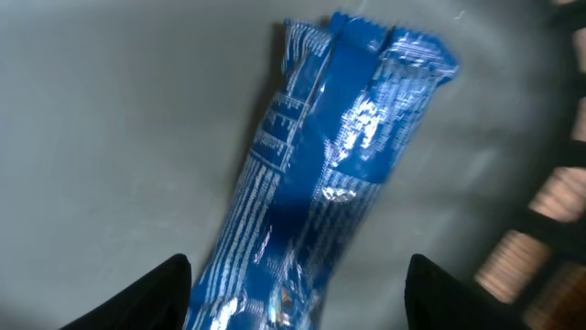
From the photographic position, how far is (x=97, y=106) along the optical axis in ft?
0.41

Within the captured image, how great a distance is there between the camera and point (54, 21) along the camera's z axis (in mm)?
116

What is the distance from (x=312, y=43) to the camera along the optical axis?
0.10 metres

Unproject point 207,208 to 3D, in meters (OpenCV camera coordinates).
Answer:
(-0.040, 0.019, 0.136)

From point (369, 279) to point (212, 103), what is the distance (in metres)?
0.11

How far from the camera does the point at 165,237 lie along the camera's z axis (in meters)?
0.14

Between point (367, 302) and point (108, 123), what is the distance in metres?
0.14

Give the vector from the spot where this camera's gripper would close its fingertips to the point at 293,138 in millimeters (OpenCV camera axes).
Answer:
(1, -43, 3)

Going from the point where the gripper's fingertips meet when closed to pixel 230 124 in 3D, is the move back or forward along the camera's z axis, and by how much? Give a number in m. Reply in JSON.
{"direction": "forward", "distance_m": 0.034}

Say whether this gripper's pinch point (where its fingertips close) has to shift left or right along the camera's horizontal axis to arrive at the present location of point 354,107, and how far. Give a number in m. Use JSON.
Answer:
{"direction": "right", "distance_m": 0.020}

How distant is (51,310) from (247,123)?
0.431ft

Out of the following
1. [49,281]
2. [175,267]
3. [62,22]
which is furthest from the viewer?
[49,281]

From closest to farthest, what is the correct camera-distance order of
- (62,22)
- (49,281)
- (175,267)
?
(175,267) < (62,22) < (49,281)

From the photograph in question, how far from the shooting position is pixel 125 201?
0.438 ft

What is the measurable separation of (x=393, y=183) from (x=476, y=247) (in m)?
0.05

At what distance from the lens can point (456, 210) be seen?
0.13 m

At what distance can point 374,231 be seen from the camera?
141 mm

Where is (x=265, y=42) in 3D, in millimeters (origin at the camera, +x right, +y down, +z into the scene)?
(-12, -51, 123)

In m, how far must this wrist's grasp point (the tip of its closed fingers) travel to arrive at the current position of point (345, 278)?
0.06

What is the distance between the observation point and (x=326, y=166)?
0.10 metres

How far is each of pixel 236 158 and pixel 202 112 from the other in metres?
0.02

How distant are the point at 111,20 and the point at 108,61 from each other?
1.6 centimetres

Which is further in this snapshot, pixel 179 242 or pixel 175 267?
pixel 179 242

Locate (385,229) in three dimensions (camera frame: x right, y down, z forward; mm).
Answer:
(43, 30, 140)

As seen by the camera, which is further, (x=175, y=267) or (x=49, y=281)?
(x=49, y=281)

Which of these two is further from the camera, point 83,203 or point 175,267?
point 83,203

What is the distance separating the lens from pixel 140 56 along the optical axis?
4.76 inches
